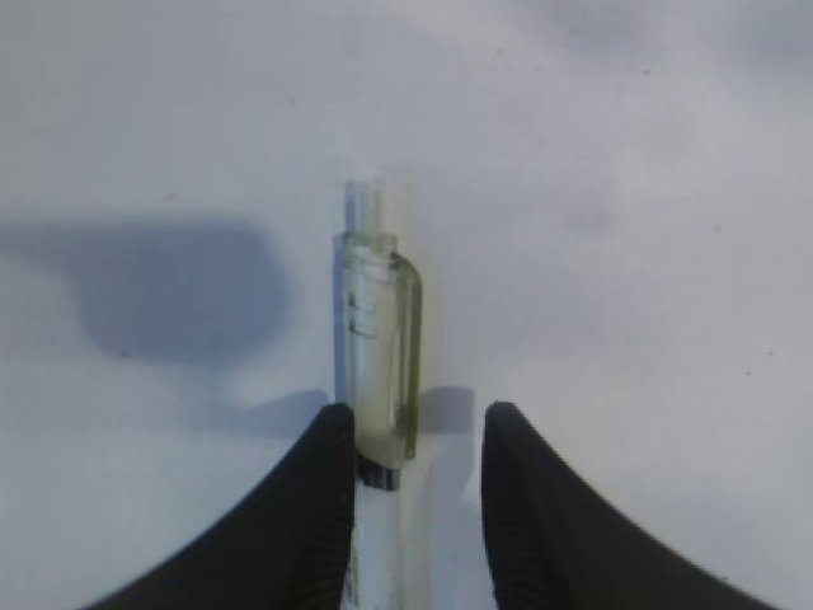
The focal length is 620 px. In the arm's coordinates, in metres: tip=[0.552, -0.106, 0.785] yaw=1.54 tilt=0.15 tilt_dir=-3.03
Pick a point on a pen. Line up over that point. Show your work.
Pen: pixel (376, 356)
Where the gripper would land: (419, 429)
Gap right in the picture ~ -0.009 m
Gap up in the picture ~ 0.017 m
Picture right, in the arm's axes = (cos(yaw), sin(yaw)) = (cos(1.54), sin(1.54)) = (0.031, 1.000)
Picture up, in the arm's axes = (-sin(yaw), cos(yaw)) = (-1.000, 0.031)
Move = gap right * picture right + gap up * picture up = -0.009 * (0.031, 1.000) + 0.017 * (-1.000, 0.031) = (-0.017, -0.008) m
Target = tip + move = (0.552, -0.106) + (-0.017, -0.008) = (0.535, -0.114) m
Length of the move = sqrt((-0.017)**2 + (-0.008)**2) = 0.019 m
Lined up before moving (within 0.02 m)? 0.019 < 0.02, so yes
